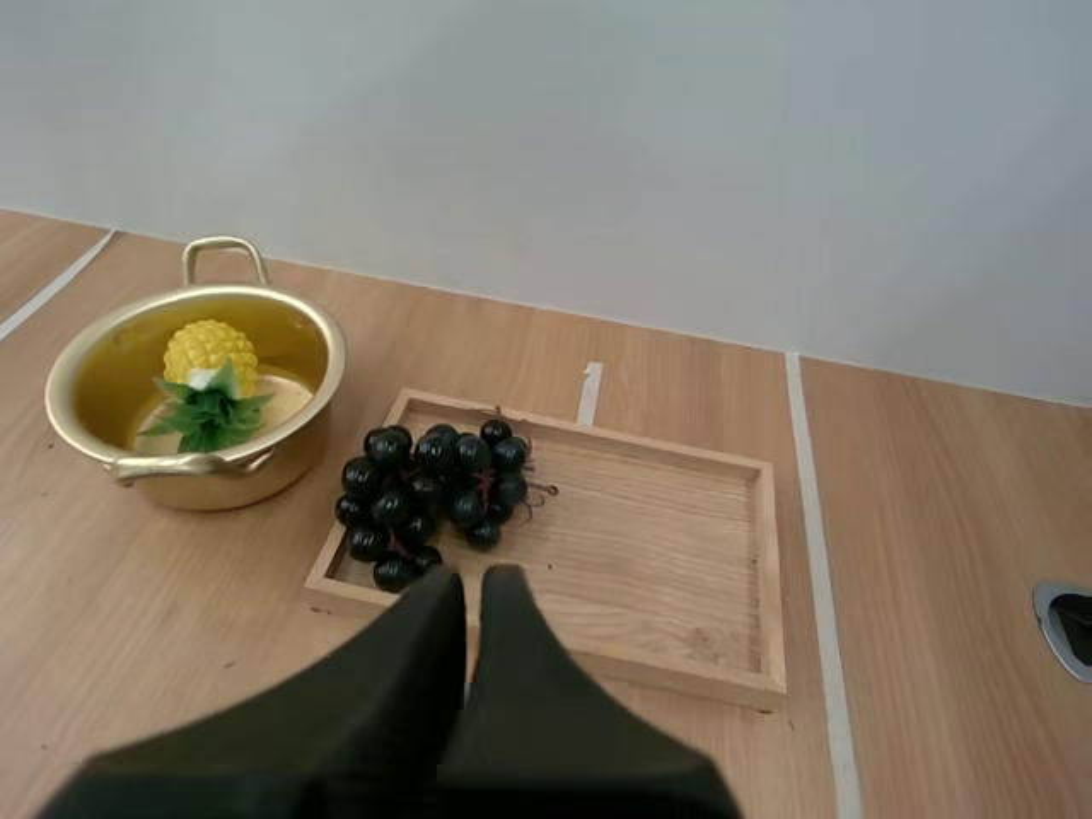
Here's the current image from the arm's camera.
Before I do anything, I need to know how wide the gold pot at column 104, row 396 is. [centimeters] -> 16.2 cm.
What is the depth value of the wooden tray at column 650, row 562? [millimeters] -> 406 mm.
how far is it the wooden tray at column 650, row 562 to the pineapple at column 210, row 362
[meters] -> 0.305 m.
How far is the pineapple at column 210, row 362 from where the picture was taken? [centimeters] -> 42.0 cm.
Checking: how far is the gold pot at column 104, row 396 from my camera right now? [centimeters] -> 41.5 cm.
